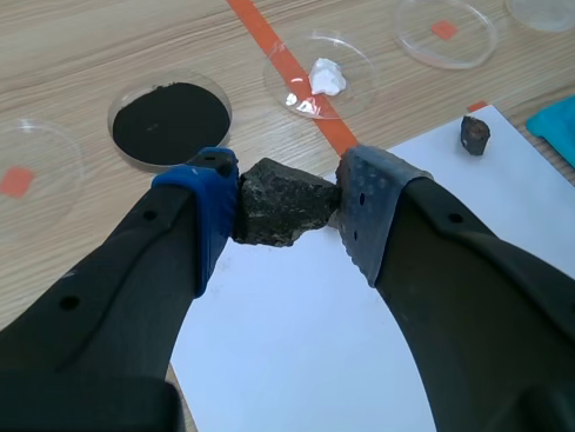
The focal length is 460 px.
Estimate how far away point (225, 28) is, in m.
0.399
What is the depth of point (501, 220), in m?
0.306
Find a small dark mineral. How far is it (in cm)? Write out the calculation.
Location: (283, 201)
Opposite edges: (239, 199), (334, 210)
Apparent size = √((334 − 239)² + (210 − 199)²) = 96 px
True size ≈ 3.0 cm
Depth = focal length × true size ÷ apparent size = 460 × 3.0 ÷ 96 = 14.4 cm
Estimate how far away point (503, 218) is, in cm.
30.8
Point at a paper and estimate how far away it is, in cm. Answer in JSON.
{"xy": [292, 352], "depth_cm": 25.6}
